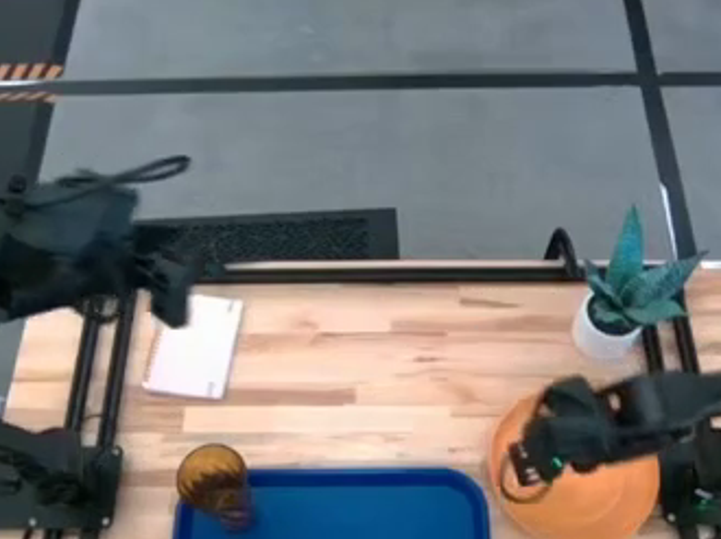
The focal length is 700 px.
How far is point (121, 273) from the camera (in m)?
0.620
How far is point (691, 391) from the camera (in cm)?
69.4
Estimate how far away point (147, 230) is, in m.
0.692
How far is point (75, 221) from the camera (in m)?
0.519
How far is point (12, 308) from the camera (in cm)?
55.6
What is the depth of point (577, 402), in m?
0.847
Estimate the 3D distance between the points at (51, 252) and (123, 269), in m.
0.112
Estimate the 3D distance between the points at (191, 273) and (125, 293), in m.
0.083
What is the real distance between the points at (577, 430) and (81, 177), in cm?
53.4
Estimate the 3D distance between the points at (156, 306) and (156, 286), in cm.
1.9
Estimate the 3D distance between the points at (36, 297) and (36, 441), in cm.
37.7
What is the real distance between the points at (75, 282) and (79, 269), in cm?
1.2
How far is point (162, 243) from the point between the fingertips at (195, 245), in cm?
3.5
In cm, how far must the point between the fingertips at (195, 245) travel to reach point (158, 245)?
3.9
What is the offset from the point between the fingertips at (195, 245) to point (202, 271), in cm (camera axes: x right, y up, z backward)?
1.4, -3.1, 3.0
